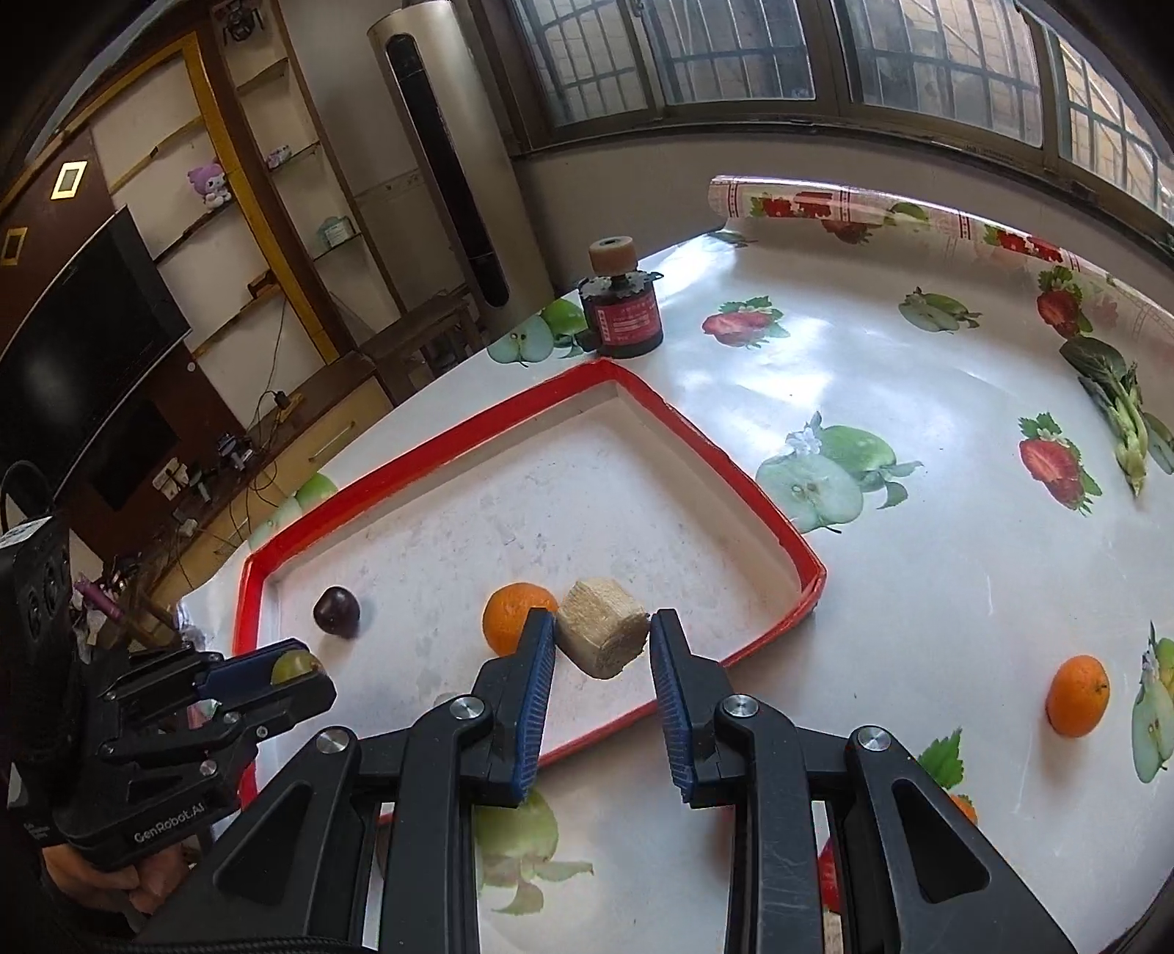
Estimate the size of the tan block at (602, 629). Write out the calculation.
Actual size ≈ 2.6 cm
Edge pixels: (567, 594), (633, 660)
Apparent size = sqrt((633 - 567)^2 + (660 - 594)^2) = 93 px
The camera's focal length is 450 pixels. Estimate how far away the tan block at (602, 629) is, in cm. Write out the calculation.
Depth = focal length * actual size / apparent size = 450 * 2.6 / 93 = 12.6 cm
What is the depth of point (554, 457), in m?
0.278
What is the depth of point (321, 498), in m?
0.298
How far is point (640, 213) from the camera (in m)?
1.426
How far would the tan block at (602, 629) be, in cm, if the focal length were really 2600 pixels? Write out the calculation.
Depth = focal length * actual size / apparent size = 2600 * 2.6 / 93 = 72.7 cm
